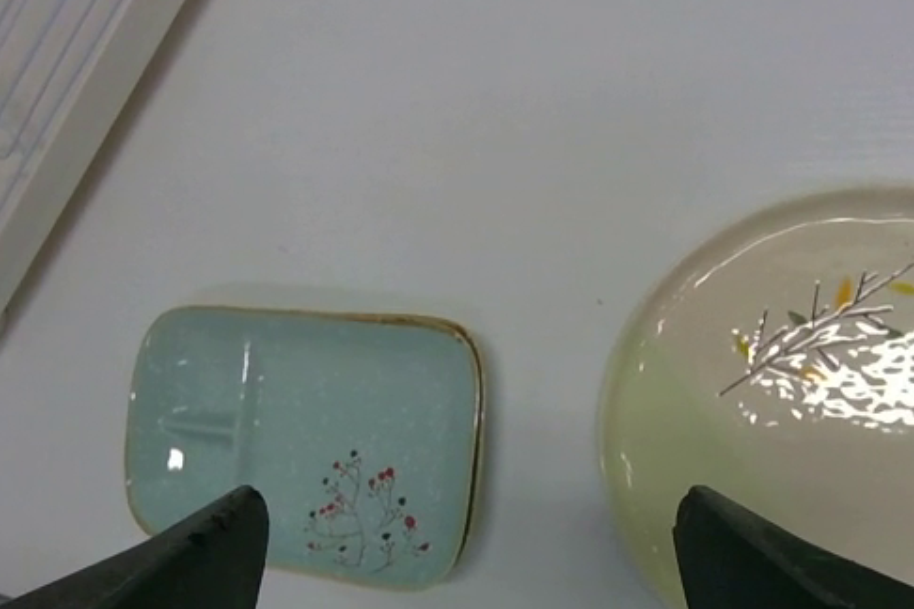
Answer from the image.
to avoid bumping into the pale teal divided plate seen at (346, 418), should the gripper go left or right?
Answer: right
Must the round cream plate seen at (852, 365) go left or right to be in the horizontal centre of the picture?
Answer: left
